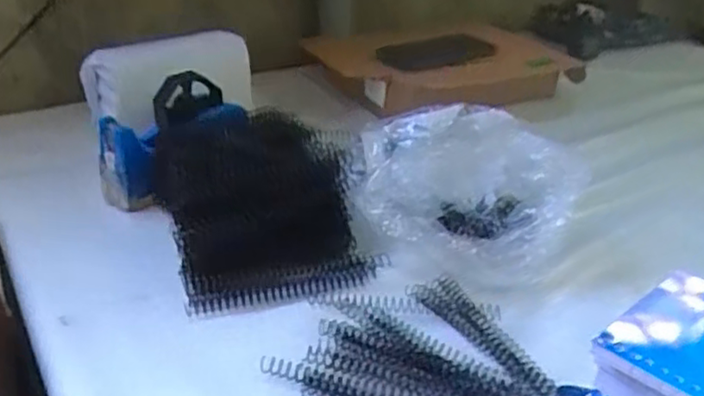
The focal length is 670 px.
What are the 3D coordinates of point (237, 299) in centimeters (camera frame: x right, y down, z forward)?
(-9.5, 8.5, 55.7)

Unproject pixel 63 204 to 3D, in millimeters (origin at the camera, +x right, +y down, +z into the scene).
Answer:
(-308, 7, 715)

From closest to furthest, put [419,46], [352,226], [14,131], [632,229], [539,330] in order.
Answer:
[539,330] → [352,226] → [632,229] → [14,131] → [419,46]

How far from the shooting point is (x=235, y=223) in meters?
0.60

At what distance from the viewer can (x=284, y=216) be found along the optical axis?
614mm

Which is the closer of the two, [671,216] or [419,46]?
[671,216]

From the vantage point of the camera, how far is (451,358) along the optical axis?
1.621 feet

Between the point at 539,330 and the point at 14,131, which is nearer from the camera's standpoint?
the point at 539,330

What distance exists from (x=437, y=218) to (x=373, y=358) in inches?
6.72

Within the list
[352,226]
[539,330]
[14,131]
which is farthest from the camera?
[14,131]

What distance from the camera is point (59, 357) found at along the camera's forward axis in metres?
0.50

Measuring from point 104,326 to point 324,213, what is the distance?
21.1cm

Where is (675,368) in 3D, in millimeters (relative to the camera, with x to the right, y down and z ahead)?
(131, 69, 270)

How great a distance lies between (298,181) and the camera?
63.1 cm

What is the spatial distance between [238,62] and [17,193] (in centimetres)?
29.0

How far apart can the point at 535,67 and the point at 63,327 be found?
0.70 meters

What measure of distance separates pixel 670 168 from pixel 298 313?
0.53 metres

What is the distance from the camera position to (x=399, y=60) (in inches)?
38.57

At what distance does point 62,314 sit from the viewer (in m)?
0.54

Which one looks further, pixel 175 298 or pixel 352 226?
pixel 352 226

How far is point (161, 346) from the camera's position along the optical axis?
20.21 inches

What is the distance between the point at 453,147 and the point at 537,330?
0.575ft

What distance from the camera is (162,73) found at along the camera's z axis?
68.6cm
